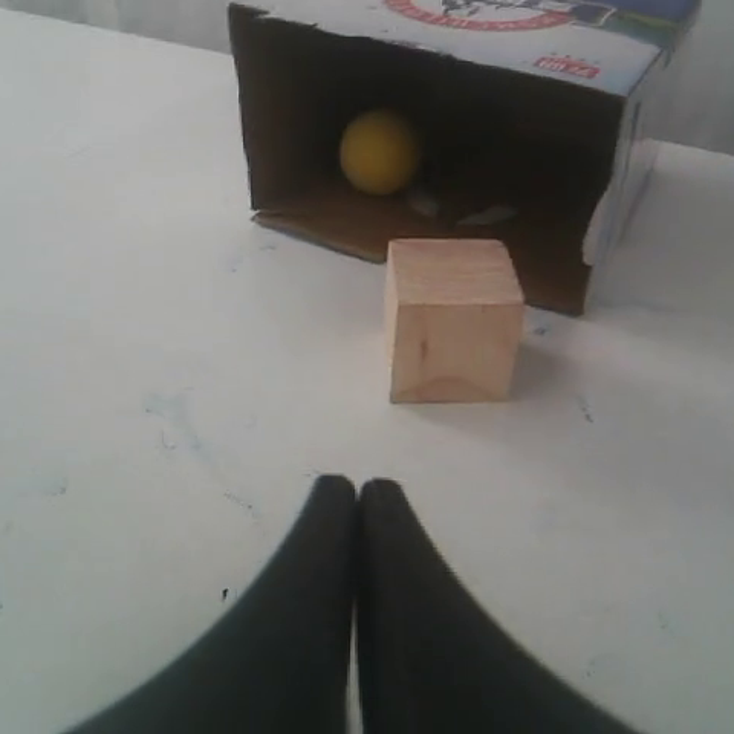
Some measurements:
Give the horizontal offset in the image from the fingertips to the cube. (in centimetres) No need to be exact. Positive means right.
+5
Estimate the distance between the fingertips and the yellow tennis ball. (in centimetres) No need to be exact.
43
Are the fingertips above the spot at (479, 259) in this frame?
no
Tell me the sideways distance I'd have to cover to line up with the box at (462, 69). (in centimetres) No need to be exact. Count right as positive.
+6
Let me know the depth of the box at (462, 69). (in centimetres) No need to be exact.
40
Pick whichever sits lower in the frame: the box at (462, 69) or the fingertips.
the fingertips
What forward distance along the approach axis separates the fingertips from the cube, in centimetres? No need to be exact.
24
